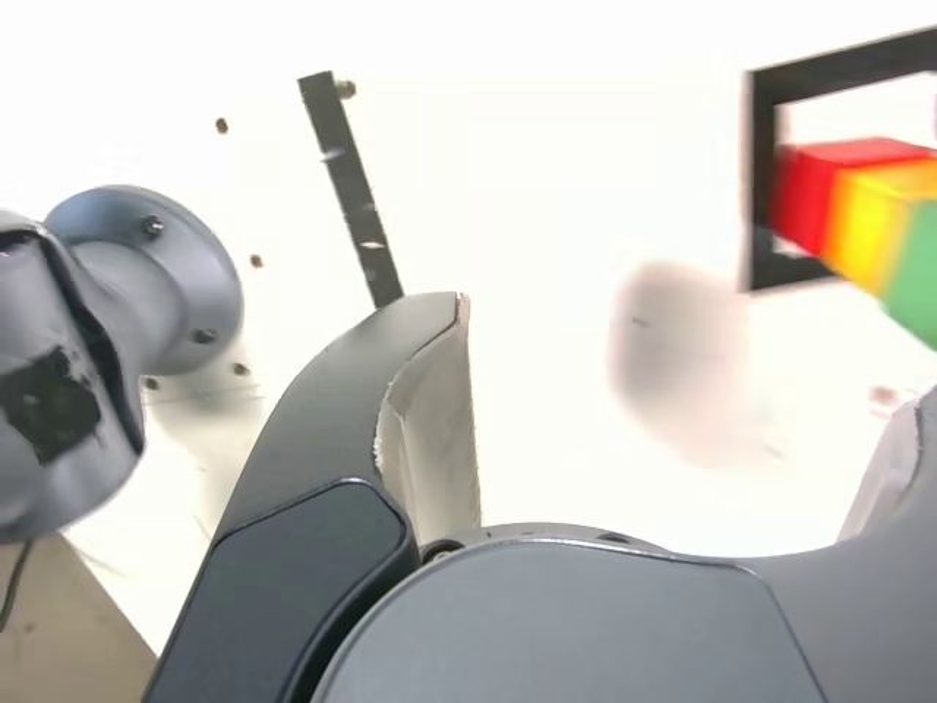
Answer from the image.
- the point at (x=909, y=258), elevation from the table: 3.4 inches.
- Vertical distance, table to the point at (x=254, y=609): 9.4 inches.
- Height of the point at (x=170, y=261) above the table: 0.7 inches.
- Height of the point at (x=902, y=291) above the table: 3.4 inches.
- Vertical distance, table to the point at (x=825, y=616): 9.5 inches.
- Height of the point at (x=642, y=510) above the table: 0.0 inches.
